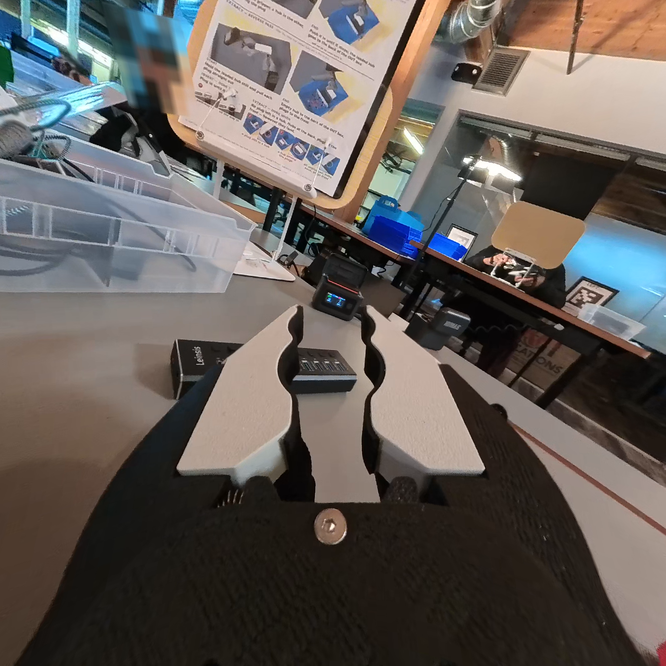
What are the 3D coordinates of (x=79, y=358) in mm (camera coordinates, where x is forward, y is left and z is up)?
(198, 180, -18)

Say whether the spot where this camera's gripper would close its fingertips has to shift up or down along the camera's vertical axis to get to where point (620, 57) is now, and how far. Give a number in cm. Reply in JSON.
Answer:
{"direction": "up", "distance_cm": 254.4}

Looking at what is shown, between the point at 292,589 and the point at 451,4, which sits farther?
the point at 451,4

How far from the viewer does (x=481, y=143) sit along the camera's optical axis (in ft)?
11.506

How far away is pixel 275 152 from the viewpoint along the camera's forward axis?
47.6 centimetres

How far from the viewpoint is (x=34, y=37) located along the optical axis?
3.429 meters

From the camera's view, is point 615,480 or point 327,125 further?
point 327,125

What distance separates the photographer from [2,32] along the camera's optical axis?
3.240 metres

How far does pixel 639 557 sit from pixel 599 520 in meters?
0.034

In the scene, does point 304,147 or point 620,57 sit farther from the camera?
point 620,57

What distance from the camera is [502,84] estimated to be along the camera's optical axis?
10.197 feet

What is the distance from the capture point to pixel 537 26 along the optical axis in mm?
2861

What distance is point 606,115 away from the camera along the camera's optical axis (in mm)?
2697

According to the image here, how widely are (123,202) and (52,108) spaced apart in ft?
0.752

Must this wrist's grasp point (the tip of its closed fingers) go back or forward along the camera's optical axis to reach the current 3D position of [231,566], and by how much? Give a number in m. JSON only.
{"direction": "back", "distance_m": 0.108}

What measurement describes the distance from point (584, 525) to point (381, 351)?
33.7 centimetres

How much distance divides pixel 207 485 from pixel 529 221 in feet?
5.688

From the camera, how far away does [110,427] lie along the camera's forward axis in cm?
16.6

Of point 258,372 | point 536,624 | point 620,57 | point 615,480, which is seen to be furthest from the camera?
point 620,57

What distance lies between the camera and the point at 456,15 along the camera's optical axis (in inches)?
97.62

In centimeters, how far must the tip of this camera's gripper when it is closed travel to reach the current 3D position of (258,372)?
7.2

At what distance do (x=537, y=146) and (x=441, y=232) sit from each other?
1.288 metres

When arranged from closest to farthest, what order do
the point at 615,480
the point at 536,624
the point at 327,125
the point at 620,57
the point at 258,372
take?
1. the point at 536,624
2. the point at 258,372
3. the point at 615,480
4. the point at 327,125
5. the point at 620,57

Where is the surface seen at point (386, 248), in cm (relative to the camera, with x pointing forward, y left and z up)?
(179.1, -34.6, 53.9)

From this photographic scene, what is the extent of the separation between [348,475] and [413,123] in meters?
4.950

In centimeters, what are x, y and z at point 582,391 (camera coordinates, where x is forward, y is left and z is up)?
(309.5, -276.8, -64.7)

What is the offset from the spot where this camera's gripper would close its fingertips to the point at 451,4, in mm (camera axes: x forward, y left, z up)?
(2466, -1108, 3064)
